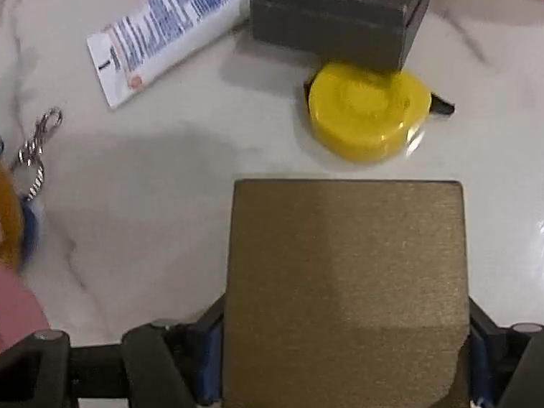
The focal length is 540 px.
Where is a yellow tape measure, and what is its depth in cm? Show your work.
Position in the image: (365, 110)
Edge pixels: (309, 107), (423, 122)
Span in pixels = sqrt((423 - 309)**2 + (122 - 107)**2) = 115 px
Actual span ~ 5.3 cm
Distance from the camera = focal length * actual span / span in pixels = 540 * 5.3 / 115 = 24.9 cm
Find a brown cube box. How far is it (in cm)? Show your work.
Position in the image: (347, 294)
Edge pixels: (224, 296), (468, 300)
Span in pixels = sqrt((468 - 224)**2 + (300 - 296)**2) = 244 px
Actual span ~ 5.3 cm
Distance from the camera = focal length * actual span / span in pixels = 540 * 5.3 / 244 = 11.7 cm
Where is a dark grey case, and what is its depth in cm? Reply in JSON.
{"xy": [344, 3], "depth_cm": 22.7}
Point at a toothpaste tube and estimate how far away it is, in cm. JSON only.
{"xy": [179, 21], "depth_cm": 27.1}
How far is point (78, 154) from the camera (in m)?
0.260
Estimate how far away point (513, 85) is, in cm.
26.3
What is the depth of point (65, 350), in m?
0.079
